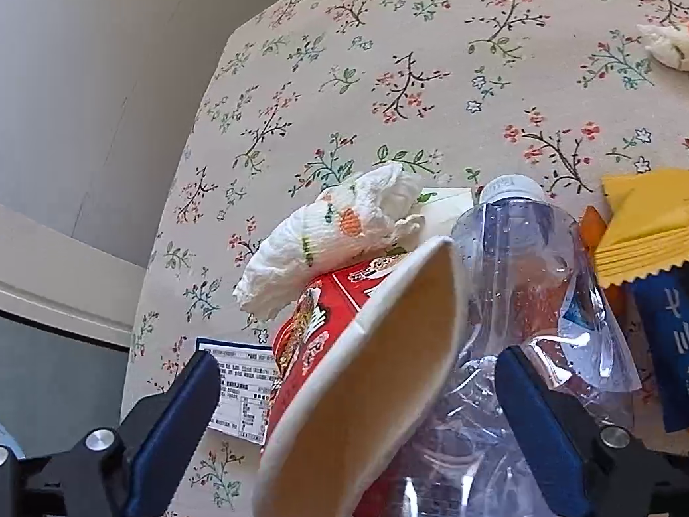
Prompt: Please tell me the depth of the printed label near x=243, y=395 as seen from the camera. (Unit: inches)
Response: 8.5 inches

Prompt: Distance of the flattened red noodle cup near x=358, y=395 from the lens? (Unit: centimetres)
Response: 9.5 centimetres

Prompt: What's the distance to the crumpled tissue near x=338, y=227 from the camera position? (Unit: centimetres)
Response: 15.8 centimetres

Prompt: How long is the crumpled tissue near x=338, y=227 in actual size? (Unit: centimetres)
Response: 9.3 centimetres

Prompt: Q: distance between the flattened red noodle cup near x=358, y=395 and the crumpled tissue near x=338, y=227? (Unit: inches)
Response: 3.0 inches

